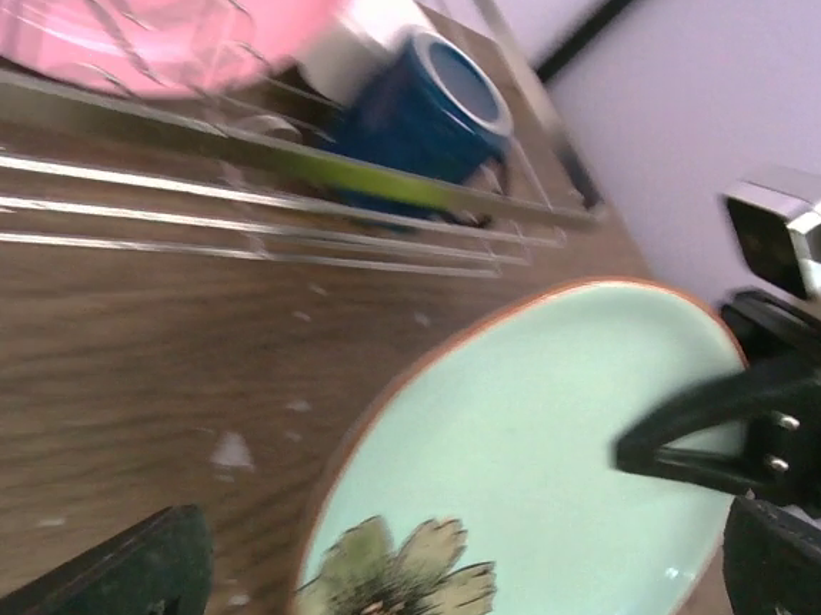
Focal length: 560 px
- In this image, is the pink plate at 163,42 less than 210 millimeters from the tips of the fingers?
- no
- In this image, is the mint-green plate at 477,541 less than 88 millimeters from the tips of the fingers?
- no
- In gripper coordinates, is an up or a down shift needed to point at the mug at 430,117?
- up
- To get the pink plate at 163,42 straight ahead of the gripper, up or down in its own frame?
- up
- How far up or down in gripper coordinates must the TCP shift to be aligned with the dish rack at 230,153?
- up by 49 millimeters
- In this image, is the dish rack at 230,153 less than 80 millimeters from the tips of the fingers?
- no
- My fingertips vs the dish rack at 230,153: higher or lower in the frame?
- lower
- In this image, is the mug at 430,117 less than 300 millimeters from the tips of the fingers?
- yes
